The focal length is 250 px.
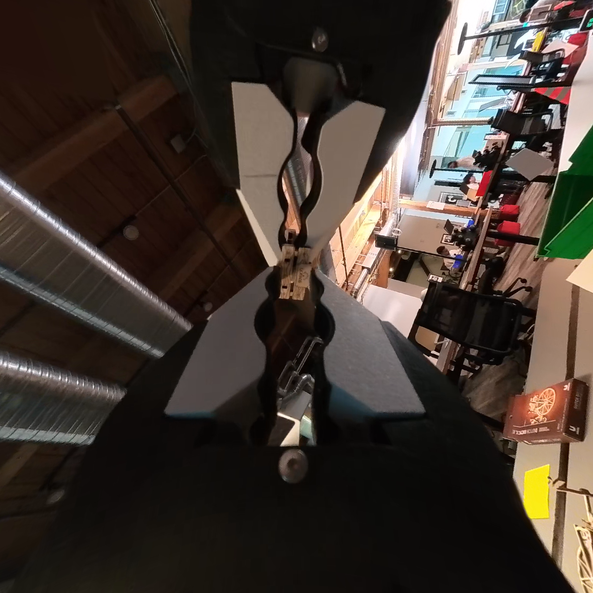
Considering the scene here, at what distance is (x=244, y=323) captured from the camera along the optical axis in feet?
0.30

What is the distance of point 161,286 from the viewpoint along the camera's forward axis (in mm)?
2487

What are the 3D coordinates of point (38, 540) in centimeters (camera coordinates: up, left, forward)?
(-239.6, 253.0, 244.2)

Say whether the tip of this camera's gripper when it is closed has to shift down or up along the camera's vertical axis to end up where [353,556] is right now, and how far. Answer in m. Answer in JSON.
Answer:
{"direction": "down", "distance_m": 0.056}

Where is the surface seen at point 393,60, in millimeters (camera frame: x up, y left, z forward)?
(89, -37, 94)

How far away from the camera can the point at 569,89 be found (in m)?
2.37

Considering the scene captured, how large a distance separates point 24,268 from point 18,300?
74.0 cm

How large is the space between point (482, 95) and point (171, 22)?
19.717 ft

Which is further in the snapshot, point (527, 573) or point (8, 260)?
point (8, 260)

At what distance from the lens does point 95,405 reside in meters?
1.80

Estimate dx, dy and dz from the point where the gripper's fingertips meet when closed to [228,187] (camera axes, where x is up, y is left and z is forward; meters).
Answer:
(1.302, 0.816, 2.840)

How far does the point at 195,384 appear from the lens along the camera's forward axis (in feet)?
0.23

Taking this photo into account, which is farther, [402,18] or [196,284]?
[196,284]

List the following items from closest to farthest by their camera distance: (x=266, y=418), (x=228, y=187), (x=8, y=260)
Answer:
(x=266, y=418), (x=8, y=260), (x=228, y=187)

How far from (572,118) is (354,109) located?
146.7cm

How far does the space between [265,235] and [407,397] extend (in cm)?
10.2

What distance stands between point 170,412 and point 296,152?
9.948ft

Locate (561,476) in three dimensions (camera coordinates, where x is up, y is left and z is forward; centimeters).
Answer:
(-27.1, -39.9, 37.4)

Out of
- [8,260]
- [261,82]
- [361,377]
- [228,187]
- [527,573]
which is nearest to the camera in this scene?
[527,573]

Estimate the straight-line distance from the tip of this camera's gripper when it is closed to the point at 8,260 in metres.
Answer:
1.91

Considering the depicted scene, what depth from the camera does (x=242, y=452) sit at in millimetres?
52

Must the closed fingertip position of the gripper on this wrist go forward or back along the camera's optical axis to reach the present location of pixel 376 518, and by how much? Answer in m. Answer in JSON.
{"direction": "back", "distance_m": 0.109}

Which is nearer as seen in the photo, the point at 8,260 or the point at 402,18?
the point at 402,18

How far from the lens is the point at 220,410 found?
0.06m

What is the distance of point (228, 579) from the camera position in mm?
37

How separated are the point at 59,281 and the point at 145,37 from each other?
6.372 feet

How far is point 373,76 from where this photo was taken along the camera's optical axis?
0.10 m
